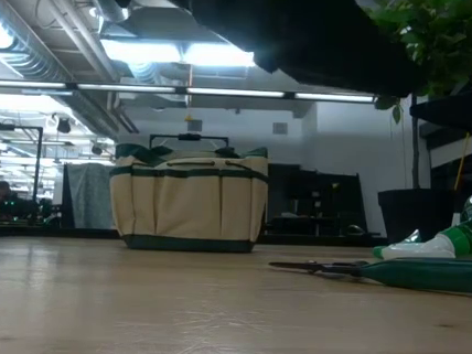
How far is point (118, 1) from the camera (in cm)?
25.9
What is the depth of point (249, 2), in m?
0.147
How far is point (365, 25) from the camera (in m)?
0.188
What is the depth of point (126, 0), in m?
0.262
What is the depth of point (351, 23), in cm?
19.1
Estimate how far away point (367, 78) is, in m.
0.197
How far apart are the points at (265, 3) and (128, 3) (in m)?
0.161
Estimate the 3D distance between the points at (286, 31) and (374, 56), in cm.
5.1
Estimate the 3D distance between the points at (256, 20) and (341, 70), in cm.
7.1
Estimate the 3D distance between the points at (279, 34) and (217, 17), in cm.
7.5
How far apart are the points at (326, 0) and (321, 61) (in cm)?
2.9
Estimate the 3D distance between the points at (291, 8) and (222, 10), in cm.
4.7
